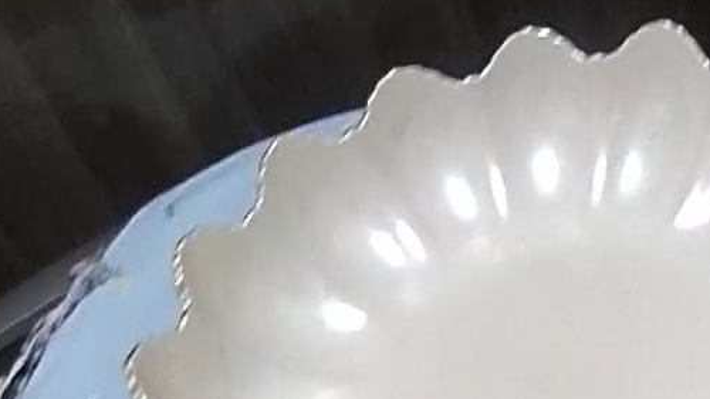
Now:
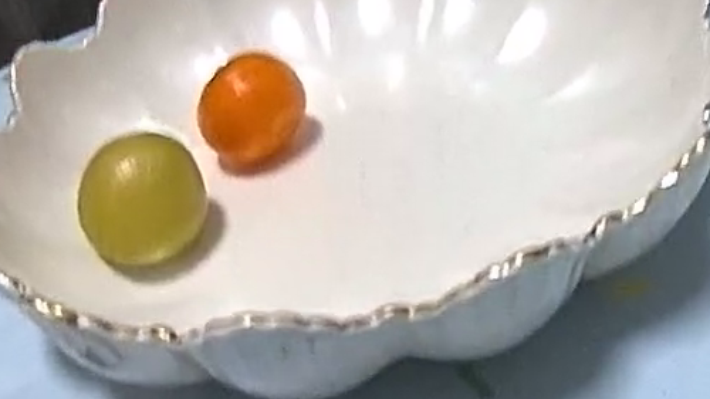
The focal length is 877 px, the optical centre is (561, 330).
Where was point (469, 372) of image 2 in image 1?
out of view
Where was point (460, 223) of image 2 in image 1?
out of view
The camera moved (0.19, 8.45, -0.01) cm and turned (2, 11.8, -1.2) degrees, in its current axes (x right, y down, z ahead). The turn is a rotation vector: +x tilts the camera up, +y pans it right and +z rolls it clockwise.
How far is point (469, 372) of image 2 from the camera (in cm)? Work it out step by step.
Same point in image 1: out of view, so can't triangulate
Depth ≈ 26.3 cm
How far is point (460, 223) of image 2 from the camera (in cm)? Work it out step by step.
Same point in image 1: out of view, so can't triangulate
Depth ≈ 30.2 cm
